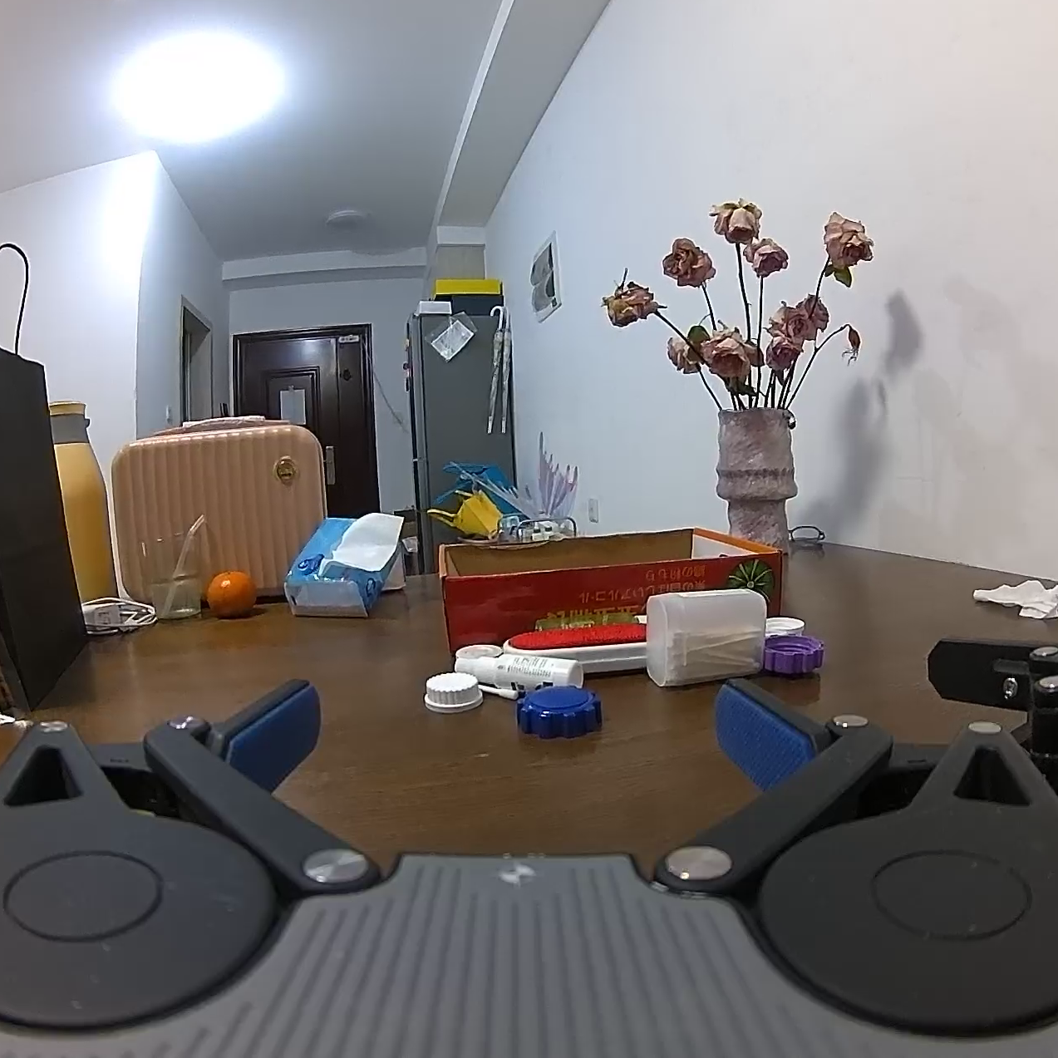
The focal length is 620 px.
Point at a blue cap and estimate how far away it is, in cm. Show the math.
Location: (553, 711)
Edges: (516, 713), (601, 711)
Size in the image = √((601 − 516)² + (713 − 711)²) = 85 px
Physical size ≈ 5.2 cm
Depth = focal length × physical size ÷ size in the image = 620 × 5.2 ÷ 85 = 37.9 cm
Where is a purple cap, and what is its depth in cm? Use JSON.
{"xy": [788, 654], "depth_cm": 41.5}
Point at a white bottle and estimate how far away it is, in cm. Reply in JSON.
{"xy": [515, 673], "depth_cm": 42.6}
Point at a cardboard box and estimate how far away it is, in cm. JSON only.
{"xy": [506, 591], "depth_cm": 53.1}
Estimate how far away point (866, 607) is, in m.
0.586
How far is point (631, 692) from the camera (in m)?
0.428
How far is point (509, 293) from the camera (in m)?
3.284
